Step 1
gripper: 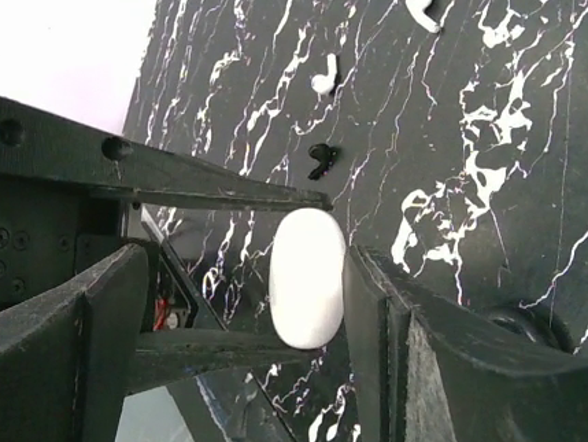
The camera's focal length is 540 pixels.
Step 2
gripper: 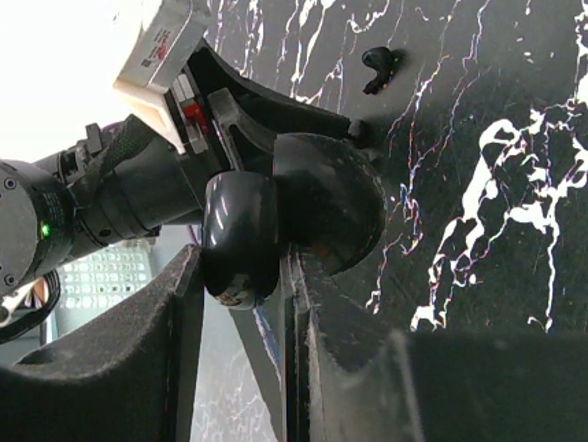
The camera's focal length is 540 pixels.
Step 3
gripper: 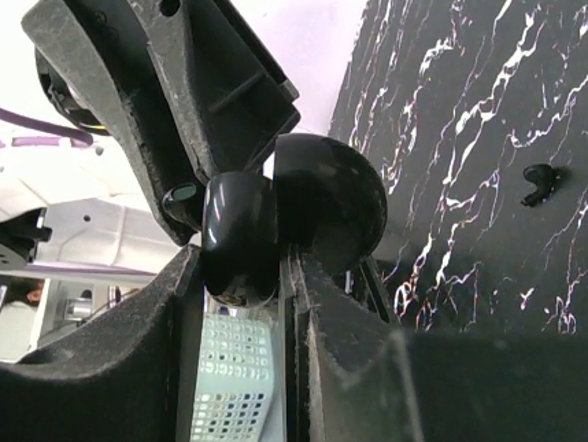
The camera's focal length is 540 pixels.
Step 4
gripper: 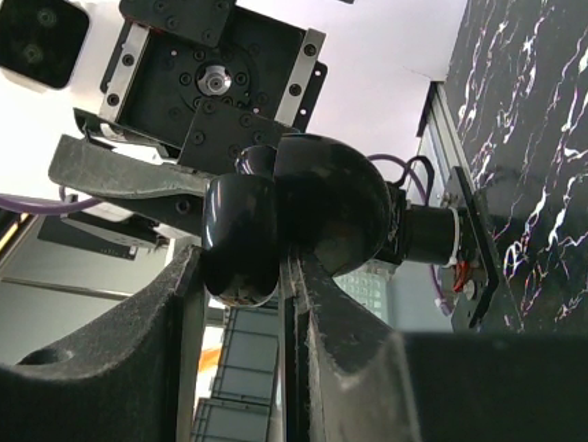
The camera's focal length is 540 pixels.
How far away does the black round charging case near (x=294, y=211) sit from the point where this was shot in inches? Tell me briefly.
Somewhere near 5.1 inches.
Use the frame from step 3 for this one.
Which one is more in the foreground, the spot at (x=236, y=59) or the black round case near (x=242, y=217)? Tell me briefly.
The black round case near (x=242, y=217), by the look of it.
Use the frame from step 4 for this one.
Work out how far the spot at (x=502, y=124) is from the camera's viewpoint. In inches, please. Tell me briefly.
20.3 inches.
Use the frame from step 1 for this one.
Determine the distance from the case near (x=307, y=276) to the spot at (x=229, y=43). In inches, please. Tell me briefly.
About 17.0 inches.
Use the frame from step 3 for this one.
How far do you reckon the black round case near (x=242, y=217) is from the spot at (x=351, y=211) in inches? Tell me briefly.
They're about 1.2 inches apart.
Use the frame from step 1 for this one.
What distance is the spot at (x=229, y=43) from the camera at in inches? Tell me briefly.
It's 21.9 inches away.
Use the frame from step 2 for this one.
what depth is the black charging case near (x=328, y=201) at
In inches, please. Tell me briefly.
Estimated at 5.5 inches.
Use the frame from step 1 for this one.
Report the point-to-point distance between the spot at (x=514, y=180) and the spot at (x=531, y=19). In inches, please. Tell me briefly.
Estimated: 3.4 inches.
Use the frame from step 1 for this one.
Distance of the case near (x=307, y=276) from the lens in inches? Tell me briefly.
7.1 inches, roughly.
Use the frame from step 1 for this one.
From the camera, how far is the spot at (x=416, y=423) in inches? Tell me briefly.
3.3 inches or so.
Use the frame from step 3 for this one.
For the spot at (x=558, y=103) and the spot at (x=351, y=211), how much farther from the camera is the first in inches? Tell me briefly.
About 7.4 inches further away.
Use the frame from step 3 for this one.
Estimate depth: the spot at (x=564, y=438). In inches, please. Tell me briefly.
1.3 inches.
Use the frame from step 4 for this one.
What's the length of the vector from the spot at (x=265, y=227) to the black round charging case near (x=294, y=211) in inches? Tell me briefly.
~0.4 inches
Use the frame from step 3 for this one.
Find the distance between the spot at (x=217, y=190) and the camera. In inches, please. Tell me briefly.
5.2 inches from the camera.
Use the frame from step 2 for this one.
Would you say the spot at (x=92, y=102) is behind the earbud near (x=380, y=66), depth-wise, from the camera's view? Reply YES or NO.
YES
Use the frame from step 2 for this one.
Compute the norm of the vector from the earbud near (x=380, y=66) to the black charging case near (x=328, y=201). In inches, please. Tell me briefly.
That's roughly 7.4 inches.
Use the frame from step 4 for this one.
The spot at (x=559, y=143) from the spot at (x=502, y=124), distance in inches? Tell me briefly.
It comes to 4.9 inches.
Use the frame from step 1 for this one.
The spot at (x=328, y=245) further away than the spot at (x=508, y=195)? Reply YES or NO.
NO
